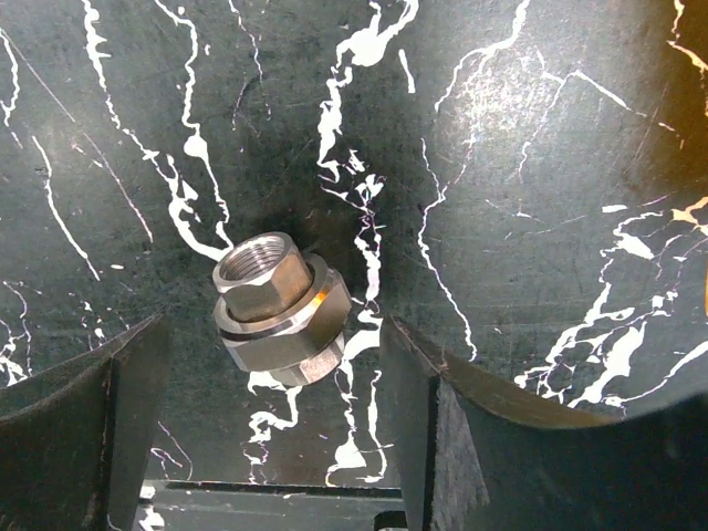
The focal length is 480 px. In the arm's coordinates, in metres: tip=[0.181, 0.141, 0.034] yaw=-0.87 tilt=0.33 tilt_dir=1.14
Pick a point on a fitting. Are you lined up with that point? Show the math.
Fitting: at (282, 304)
Where the gripper would land: (273, 327)
Gap right in the image ≈ 0.005 m
Gap up in the image ≈ 0.015 m
Image right, in the arm's axes = (cos(yaw), sin(yaw)) = (cos(-0.87), sin(-0.87)) = (0.645, -0.764)
Image up, in the arm's axes = (-sin(yaw), cos(yaw)) = (0.764, 0.645)
Move = gap right × image right + gap up × image up = 0.005 × (0.645, -0.764) + 0.015 × (0.764, 0.645) = (0.015, 0.006) m
Goal = tip + move = (0.181, 0.141) + (0.015, 0.006) = (0.196, 0.147) m
Length of the move = √(0.015² + 0.006²) = 0.016 m
Lined up (within 0.02 m)? 0.016 < 0.02, so yes
